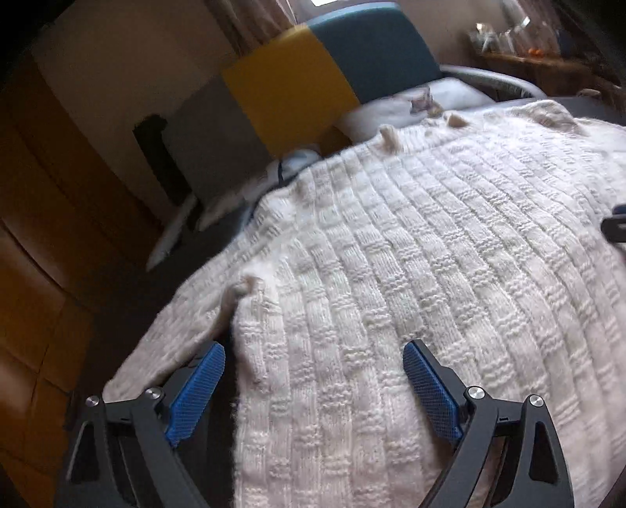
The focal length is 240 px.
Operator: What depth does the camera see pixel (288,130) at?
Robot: Depth: 0.742 m.
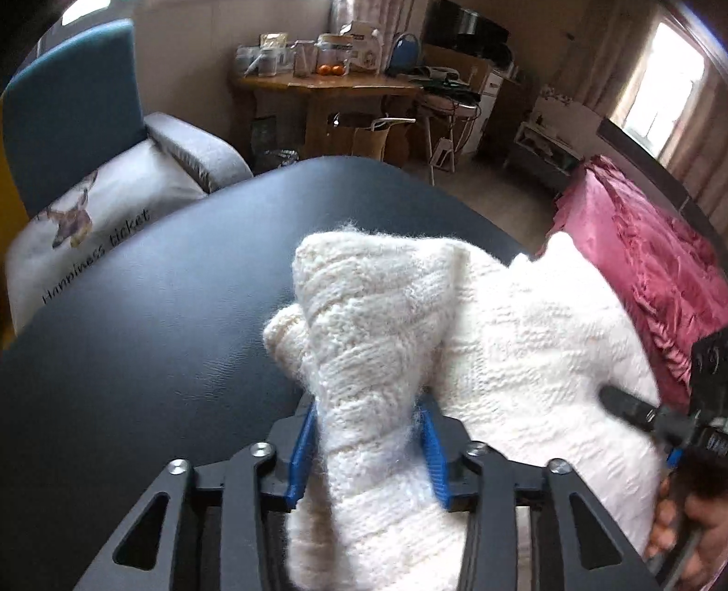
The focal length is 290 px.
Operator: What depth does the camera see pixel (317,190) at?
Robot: Depth: 0.298 m.
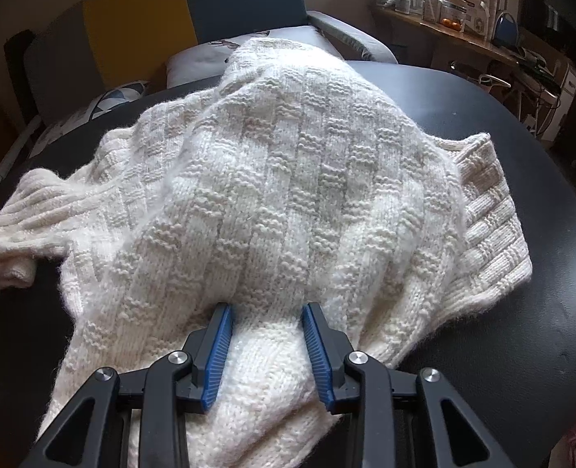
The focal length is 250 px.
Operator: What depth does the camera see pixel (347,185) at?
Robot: Depth: 0.136 m.
